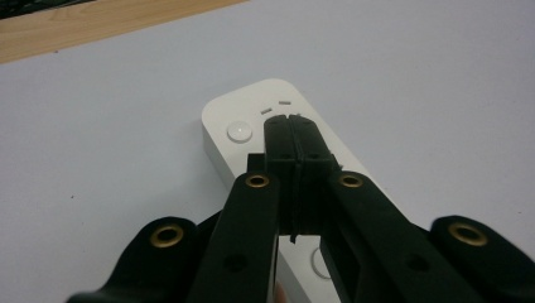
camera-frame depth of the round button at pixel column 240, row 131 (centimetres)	16.2
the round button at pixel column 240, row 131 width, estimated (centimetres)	1.5
